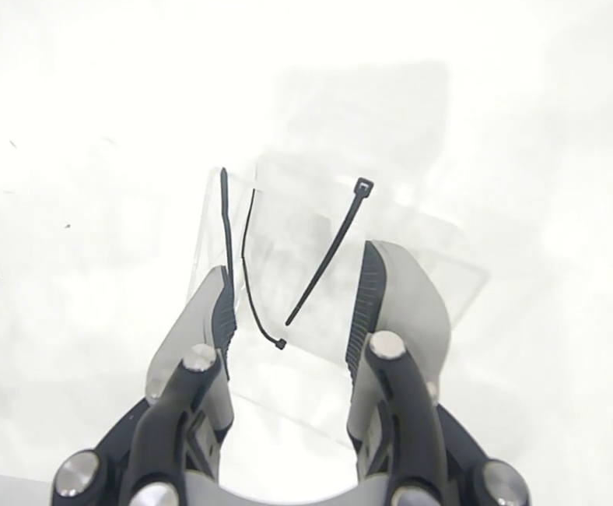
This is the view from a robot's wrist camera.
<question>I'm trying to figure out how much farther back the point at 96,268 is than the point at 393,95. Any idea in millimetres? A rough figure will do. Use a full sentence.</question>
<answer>The depth of the point at 96,268 exceeds that of the point at 393,95 by 61mm.</answer>
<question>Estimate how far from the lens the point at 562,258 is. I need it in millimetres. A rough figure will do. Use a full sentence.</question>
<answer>The range from the camera to the point at 562,258 is 139mm.</answer>
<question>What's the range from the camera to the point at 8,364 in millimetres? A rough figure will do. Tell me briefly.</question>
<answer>The depth at the point at 8,364 is 244mm.</answer>
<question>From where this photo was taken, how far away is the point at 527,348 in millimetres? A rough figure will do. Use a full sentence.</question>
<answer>The camera sees the point at 527,348 at a depth of 155mm.</answer>
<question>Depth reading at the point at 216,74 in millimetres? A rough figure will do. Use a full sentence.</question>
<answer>The point at 216,74 has a depth from the camera of 141mm.</answer>
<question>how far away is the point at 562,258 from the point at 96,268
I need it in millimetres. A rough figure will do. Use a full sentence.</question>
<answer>In the real scene, the point at 96,268 and the point at 562,258 are separated by 225mm, point to point.</answer>
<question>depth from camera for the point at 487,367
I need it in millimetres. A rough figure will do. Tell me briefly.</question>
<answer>The point at 487,367 sits 162mm from the camera.</answer>
